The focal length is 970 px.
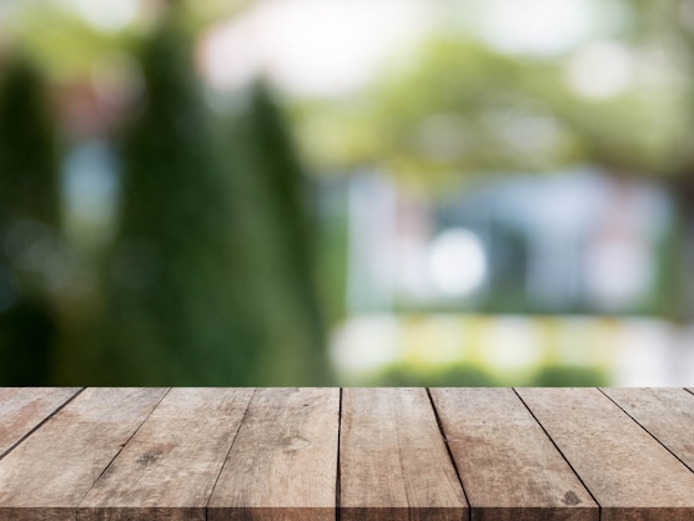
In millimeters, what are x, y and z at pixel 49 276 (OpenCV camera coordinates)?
(-1552, 85, 5068)

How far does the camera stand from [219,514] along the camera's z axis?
980 mm

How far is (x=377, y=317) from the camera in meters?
8.49

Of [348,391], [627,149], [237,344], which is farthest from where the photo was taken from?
[627,149]

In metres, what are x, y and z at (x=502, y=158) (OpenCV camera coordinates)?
(1.13, -0.75, 7.11)

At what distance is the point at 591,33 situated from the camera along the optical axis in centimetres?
720

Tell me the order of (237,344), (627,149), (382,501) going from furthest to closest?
(627,149), (237,344), (382,501)

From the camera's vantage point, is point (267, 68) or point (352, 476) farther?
point (267, 68)

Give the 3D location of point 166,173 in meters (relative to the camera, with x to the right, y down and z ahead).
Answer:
(-0.78, -0.38, 4.20)

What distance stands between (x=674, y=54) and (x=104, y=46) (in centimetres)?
396

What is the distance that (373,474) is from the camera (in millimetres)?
1082

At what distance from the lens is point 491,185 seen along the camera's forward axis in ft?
28.0

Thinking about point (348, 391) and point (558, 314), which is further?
point (558, 314)

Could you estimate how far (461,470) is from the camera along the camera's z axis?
3.61 feet

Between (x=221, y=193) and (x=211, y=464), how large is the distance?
3.26 metres

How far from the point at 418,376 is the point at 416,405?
4.70 m

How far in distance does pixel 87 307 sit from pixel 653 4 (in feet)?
14.9

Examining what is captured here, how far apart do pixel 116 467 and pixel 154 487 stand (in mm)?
92

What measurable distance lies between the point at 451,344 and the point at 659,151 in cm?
210

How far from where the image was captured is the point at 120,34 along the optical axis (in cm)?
672

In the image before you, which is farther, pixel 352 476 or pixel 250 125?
pixel 250 125

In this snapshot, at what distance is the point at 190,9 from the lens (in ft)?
15.3

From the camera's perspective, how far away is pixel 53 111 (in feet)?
17.9
